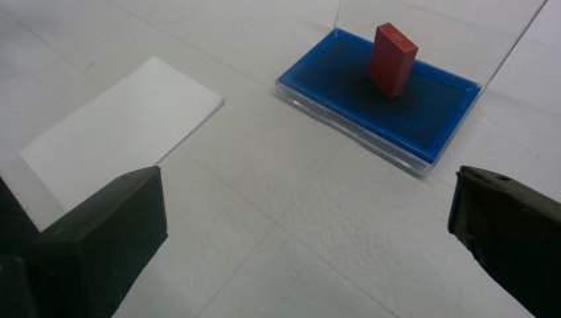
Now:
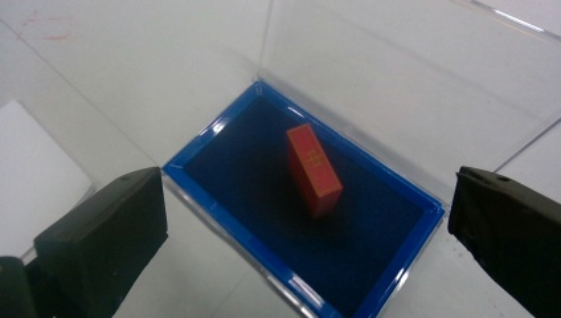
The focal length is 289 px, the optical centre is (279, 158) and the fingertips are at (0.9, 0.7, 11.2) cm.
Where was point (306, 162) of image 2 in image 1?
[393, 38]
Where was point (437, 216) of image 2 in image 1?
[474, 92]
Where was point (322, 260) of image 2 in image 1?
[400, 119]
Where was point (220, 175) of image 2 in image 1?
[319, 80]
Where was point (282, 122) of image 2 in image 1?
[356, 51]
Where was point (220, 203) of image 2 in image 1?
[322, 94]
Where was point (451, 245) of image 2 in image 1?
[487, 118]
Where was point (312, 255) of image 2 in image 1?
[393, 117]
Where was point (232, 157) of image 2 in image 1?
[325, 70]
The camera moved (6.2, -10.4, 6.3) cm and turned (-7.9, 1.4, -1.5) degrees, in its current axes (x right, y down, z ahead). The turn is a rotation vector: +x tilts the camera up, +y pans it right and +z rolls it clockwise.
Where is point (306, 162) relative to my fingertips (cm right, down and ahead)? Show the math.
In image 1: (393, 38)
Lens distortion: small
Corrected for the turn = (393, 38) rotated by (7.9, -1.4, 1.5) degrees = (396, -7)
Shift in y = -7 - 162 = -169 px
Pixels from centre = -7 - 158 = -165 px
Depth = (focal length · move down - pixels from centre · move ahead) / shift = (289 · (-10.4) - (-165) · 6.3) / (-169) = (-3005.6 - (-1039.5)) / (-169) = -1966.1 / (-169) = 11.6 cm
Right of the camera = (x - centre x) · depth / focal length = (306 - 279) · 11.6 / 289 = 1.1 cm
Down from the camera = (y - centre y) · depth / focal length = (162 - 158) · 11.6 / 289 = 0.2 cm
Offset = (right, down, depth) - fingertips = (1.1, 0.2, 11.6) - (0.9, 0.7, 11.2) = (0.2, -0.5, 0.4) cm
Between the fingers? maybe
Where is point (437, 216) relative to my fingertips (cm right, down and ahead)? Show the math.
In image 1: (474, 92)
Lens distortion: small
Corrected for the turn = (474, 92) rotated by (7.9, -1.4, 1.5) degrees = (474, 55)
Shift in y = 55 - 216 = -161 px
Pixels from centre = 55 - 158 = -103 px
Depth = (focal length · move down - pixels from centre · move ahead) / shift = (289 · (-10.4) - (-103) · 6.3) / (-161) = (-3005.6 - (-648.9)) / (-161) = -2356.7 / (-161) = 14.6 cm
Right of the camera = (x - centre x) · depth / focal length = (437 - 279) · 14.6 / 289 = 8.0 cm
Down from the camera = (y - centre y) · depth / focal length = (216 - 158) · 14.6 / 289 = 2.9 cm
Offset = (right, down, depth) - fingertips = (8.0, 2.9, 14.6) - (0.9, 0.7, 11.2) = (7.1, 2.2, 3.4) cm
Between the fingers? no
